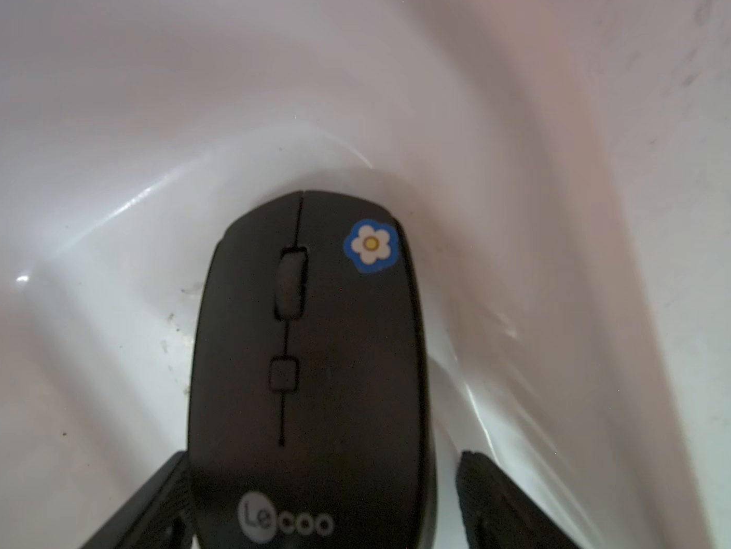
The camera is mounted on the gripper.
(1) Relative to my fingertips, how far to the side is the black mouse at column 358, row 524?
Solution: Right by 0.2 in.
